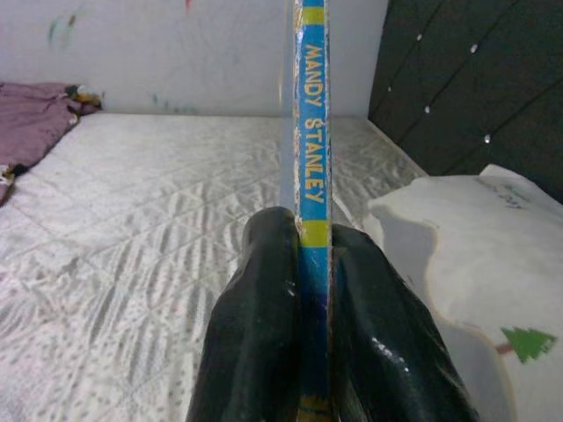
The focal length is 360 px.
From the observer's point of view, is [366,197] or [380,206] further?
[366,197]

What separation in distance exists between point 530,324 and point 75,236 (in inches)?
30.68

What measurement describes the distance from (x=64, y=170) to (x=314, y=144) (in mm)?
1052

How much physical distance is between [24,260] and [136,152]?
50.3cm

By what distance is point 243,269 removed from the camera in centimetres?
7.6

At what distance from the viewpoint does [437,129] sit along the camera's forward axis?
1.016 metres

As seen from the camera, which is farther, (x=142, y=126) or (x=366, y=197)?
(x=142, y=126)

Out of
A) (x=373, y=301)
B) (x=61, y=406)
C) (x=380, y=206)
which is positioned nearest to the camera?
(x=373, y=301)

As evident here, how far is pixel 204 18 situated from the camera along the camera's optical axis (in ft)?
4.153

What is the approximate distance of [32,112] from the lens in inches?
47.51

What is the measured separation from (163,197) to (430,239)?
1.998 ft

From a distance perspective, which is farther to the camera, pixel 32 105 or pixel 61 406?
pixel 32 105

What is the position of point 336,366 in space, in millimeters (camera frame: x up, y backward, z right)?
(-30, -69, 10)

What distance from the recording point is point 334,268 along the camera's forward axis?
3.00 inches

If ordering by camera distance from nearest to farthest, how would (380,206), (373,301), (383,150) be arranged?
(373,301)
(380,206)
(383,150)

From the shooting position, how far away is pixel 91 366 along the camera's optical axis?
48.7 cm

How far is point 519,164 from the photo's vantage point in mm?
752

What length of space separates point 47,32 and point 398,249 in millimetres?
1356

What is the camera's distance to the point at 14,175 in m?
0.905

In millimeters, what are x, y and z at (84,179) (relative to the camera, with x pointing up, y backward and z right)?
(74, -923, -511)

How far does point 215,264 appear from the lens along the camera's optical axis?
0.680 meters

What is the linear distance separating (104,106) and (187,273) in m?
1.021

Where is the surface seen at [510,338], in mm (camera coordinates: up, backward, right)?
(-153, -420, 269)
